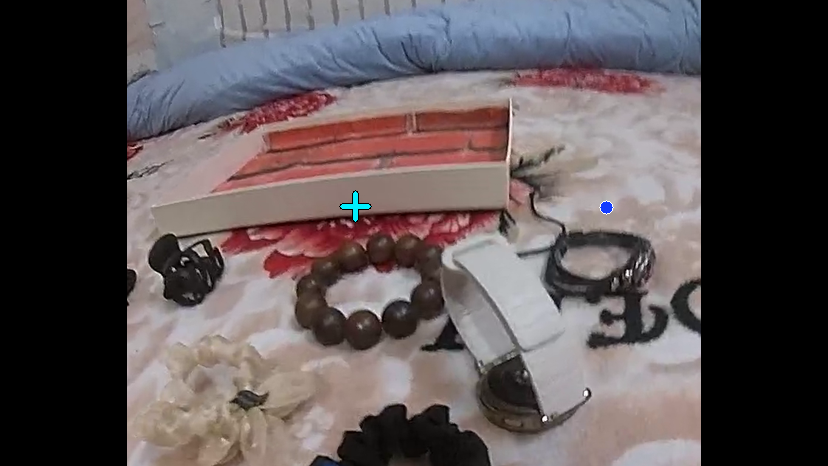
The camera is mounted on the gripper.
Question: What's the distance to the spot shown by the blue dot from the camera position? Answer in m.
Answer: Roughly 0.311 m.

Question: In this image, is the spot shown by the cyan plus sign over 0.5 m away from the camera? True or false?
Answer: False.

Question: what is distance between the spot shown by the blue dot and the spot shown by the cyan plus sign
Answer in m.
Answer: Roughly 0.188 m.

